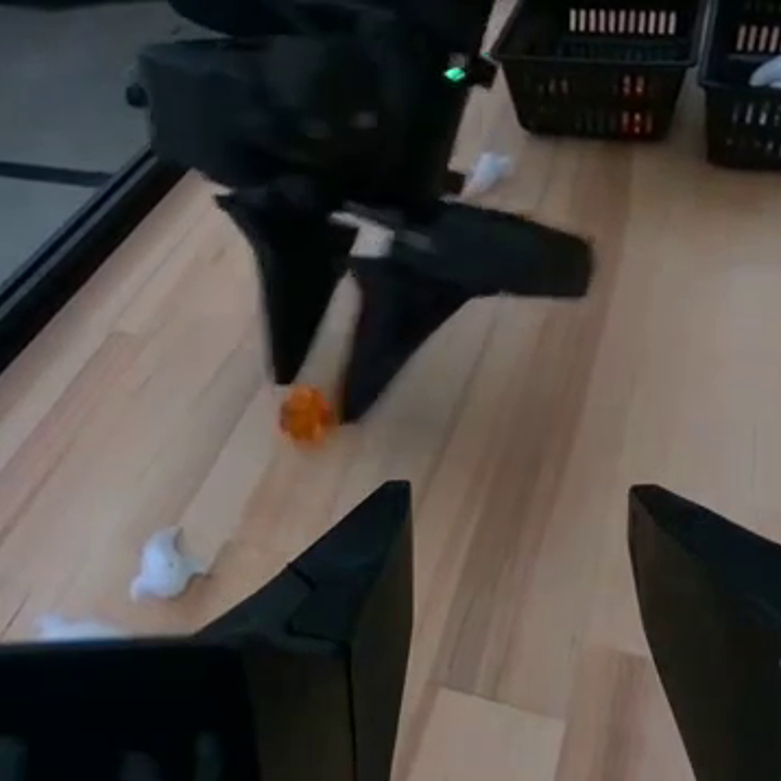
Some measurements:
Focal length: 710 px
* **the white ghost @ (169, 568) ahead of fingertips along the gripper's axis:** 0.122 metres
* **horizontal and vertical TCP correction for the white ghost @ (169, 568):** left 0.126 metres and down 0.090 metres
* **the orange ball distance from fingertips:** 0.203 metres
